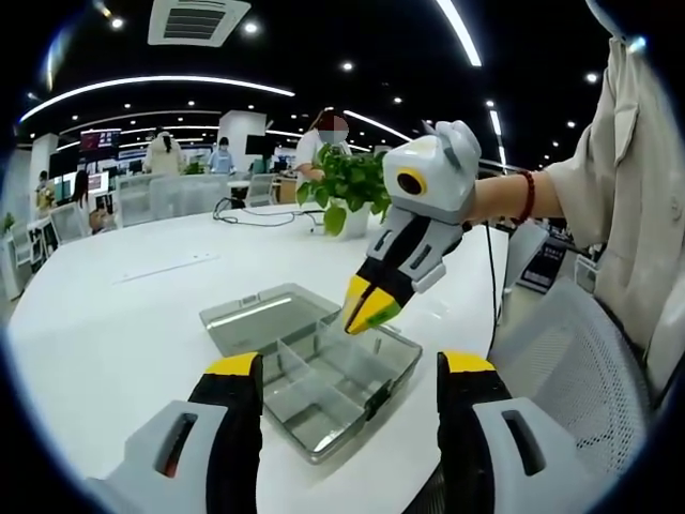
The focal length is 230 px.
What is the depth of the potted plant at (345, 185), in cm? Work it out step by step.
Real span ≈ 26.0 cm
Edges: (337, 235), (350, 155)
Span in the image = sqrt((350 - 337)^2 + (235 - 155)^2) = 81 px
Depth = focal length * real span / span in the image = 230 * 26.0 / 81 = 73.8 cm
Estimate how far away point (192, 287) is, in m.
0.35
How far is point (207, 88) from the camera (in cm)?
303.6
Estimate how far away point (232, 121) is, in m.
4.25
